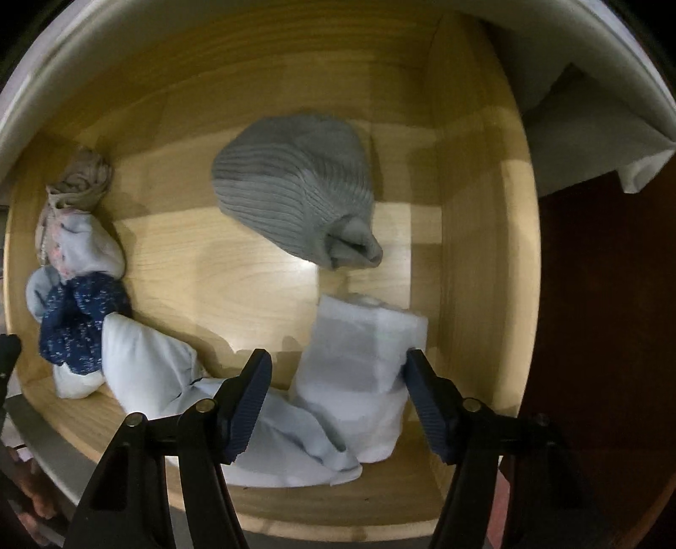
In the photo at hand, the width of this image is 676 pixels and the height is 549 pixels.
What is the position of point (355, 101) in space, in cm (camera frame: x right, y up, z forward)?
(1.6, 12.2, 13.9)

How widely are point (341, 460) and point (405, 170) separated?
159 mm

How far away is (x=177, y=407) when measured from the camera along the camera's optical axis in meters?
0.116

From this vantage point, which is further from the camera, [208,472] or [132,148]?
[132,148]

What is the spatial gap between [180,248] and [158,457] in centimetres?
13.5

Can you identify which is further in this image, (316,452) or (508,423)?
(316,452)

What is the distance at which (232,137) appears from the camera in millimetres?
146

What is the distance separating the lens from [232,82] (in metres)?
0.140

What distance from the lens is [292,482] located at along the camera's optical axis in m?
0.097

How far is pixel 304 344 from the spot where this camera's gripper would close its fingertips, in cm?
3.0

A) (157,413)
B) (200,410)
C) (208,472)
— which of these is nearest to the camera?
(208,472)

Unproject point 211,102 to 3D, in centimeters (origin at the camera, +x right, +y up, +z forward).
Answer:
(-9.0, 14.0, 14.3)

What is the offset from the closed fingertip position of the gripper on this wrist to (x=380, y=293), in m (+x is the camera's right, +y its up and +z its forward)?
(0.027, 0.033, 0.020)

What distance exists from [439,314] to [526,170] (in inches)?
3.93

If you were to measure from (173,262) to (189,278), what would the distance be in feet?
0.060

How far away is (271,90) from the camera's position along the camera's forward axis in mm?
140

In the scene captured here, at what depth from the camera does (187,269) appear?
0.155 m

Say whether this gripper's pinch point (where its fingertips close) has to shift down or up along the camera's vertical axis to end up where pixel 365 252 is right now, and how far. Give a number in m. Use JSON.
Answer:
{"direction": "up", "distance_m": 0.055}

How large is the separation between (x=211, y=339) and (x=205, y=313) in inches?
0.68

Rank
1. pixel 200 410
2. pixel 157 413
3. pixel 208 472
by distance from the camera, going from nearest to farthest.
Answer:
1. pixel 208 472
2. pixel 200 410
3. pixel 157 413

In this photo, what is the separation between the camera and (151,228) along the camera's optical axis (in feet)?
0.508

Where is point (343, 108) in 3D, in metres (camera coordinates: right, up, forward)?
(0.008, 0.117, 0.140)

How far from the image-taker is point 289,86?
0.139 meters

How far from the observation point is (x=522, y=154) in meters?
0.066

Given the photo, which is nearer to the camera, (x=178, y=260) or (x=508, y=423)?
(x=508, y=423)

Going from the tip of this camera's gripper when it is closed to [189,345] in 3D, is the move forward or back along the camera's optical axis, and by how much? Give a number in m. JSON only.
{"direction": "forward", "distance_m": 0.029}

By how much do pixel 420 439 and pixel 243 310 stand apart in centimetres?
15.1
